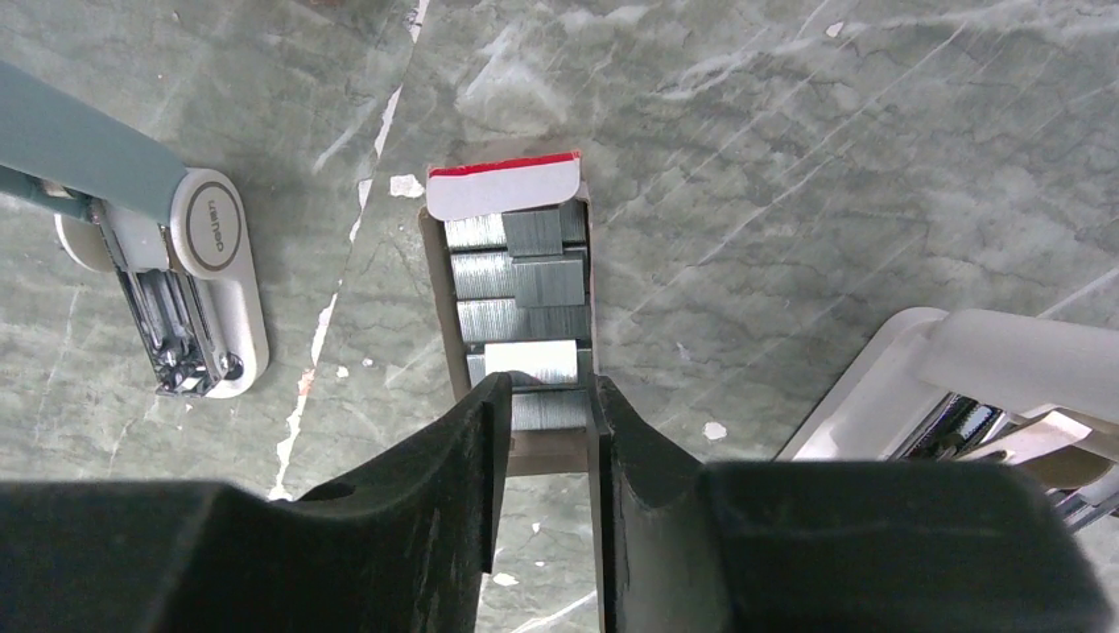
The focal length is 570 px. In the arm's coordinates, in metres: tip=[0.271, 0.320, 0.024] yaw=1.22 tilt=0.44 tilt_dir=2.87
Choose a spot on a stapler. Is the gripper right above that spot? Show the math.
Stapler: pixel (149, 214)
Where the gripper would land: (549, 376)
Error right in the image ≈ -0.081 m
Error up in the image ≈ 0.049 m
Image right, in the arm's axes = (cos(yaw), sin(yaw)) = (cos(1.22), sin(1.22)) = (0.344, 0.939)
Image up, in the arm's axes = (-sin(yaw), cos(yaw)) = (-0.939, 0.344)
Move = error right × image right + error up × image up = -0.081 × (0.344, 0.939) + 0.049 × (-0.939, 0.344) = (-0.074, -0.059) m
Goal = tip + move = (0.271, 0.320) + (-0.074, -0.059) = (0.197, 0.261) m
Distance to move = √((-0.074)² + (-0.059)²) = 0.095 m
Lined up (within 0.02 m)? 0.095 ≥ 0.02, so no
